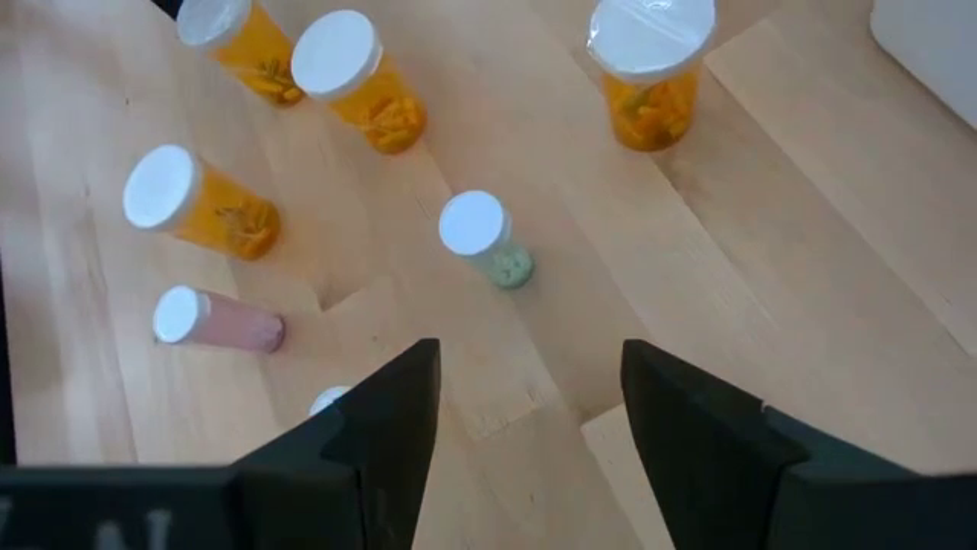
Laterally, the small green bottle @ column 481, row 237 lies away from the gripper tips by 1.2 cm left.
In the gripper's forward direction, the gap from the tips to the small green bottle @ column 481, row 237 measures 8.3 cm.
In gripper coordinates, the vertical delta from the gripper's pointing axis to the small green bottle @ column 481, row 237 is 0.3 cm up.
